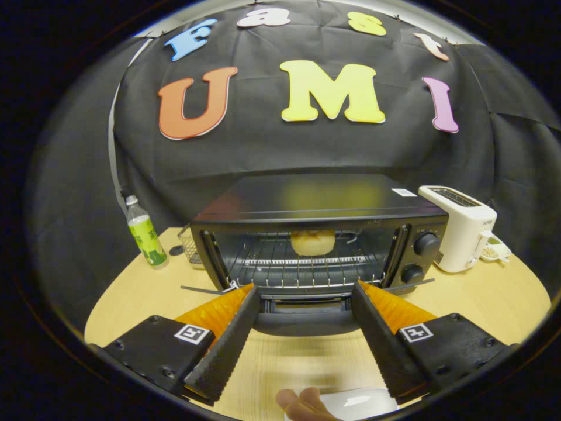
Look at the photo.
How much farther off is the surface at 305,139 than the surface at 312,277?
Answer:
231 mm
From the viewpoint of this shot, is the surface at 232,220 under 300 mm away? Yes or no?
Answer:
yes
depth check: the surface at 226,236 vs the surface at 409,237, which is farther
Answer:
the surface at 226,236
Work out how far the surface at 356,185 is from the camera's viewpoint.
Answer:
295 mm
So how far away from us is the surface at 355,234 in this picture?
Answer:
395 mm
